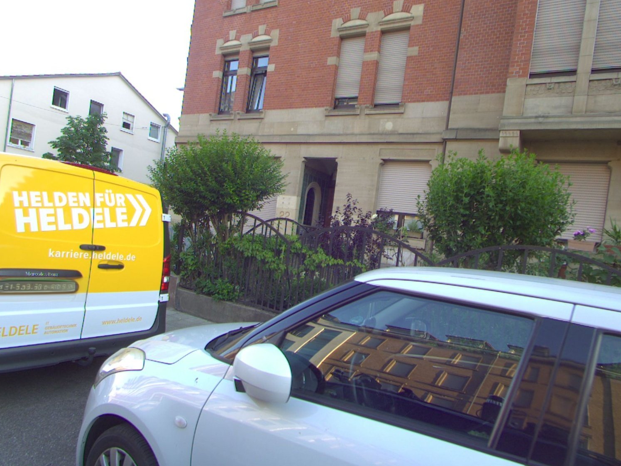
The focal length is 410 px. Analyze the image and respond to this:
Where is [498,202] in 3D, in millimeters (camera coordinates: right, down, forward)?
(2020, -308, 4387)

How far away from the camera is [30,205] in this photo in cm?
306

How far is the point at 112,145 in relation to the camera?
1294 inches

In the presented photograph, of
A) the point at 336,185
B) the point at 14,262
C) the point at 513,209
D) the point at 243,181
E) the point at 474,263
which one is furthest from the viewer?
the point at 336,185

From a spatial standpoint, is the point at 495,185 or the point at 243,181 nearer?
the point at 495,185

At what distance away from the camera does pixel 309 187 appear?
44.9 feet

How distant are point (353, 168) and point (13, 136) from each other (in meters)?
26.1

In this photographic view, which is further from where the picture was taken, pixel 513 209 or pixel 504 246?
pixel 504 246

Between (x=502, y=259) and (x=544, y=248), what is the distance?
582 mm

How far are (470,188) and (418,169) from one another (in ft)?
22.7

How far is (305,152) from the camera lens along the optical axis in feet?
42.3

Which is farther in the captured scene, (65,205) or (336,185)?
(336,185)

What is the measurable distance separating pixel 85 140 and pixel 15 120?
16.2 ft

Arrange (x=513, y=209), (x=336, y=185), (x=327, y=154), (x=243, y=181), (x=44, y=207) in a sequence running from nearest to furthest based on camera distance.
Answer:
1. (x=44, y=207)
2. (x=513, y=209)
3. (x=243, y=181)
4. (x=327, y=154)
5. (x=336, y=185)

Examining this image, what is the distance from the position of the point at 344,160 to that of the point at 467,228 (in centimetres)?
760

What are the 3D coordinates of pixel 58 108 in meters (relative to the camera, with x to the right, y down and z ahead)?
(-17.74, -8.43, 29.29)

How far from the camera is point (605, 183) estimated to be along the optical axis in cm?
881

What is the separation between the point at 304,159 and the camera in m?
13.0

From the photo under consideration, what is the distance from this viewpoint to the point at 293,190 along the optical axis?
1298 cm

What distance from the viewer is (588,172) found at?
29.5 feet

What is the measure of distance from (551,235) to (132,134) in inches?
1391

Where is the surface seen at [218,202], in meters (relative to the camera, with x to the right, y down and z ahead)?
(-1.40, -0.45, 6.25)

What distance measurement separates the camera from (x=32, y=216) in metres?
3.06
